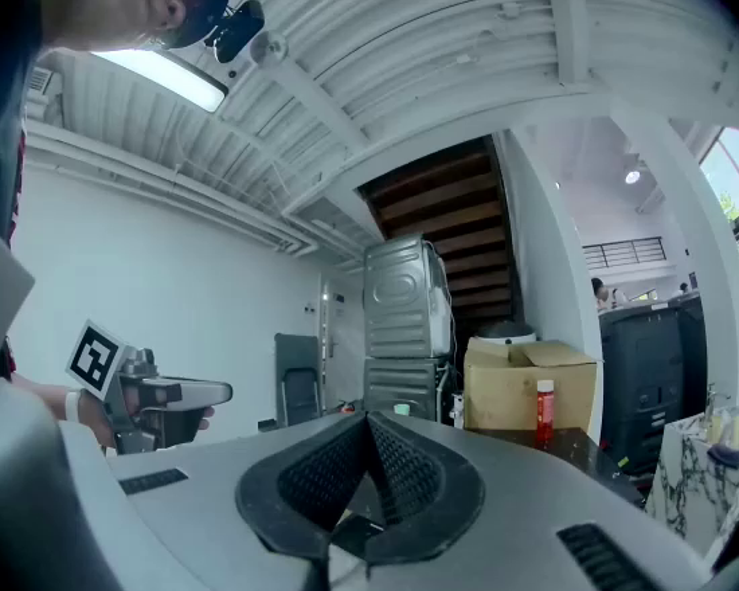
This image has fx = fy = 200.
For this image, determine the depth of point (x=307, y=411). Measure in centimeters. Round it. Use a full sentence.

Along the camera's viewing axis, point (x=307, y=411) is 220 centimeters out.

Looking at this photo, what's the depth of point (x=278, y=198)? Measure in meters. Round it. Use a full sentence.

Along the camera's viewing axis, point (x=278, y=198) is 2.12 meters out.

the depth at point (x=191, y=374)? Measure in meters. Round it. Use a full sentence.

Point (x=191, y=374) is at a depth of 1.47 meters.

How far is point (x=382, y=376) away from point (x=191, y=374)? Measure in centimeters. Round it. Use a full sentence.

The Euclidean distance from point (x=382, y=376) to point (x=191, y=374) measures 177 centimeters.

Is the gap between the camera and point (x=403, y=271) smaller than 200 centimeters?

Yep

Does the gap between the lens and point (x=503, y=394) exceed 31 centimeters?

Yep

